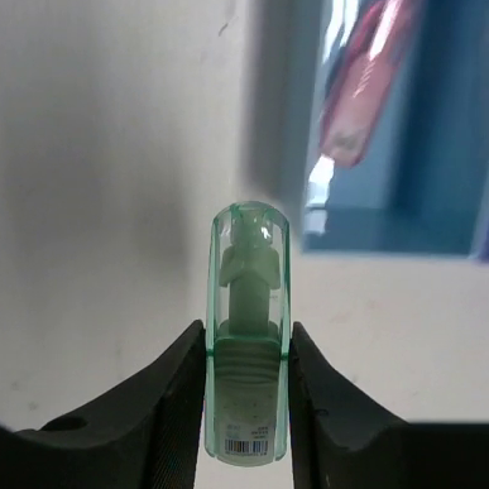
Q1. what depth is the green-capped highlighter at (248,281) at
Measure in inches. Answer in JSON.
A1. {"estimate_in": 5.1}

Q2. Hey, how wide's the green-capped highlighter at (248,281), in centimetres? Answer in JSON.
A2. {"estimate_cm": 2.1}

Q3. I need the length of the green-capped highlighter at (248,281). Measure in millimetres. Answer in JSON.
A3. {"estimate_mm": 68}

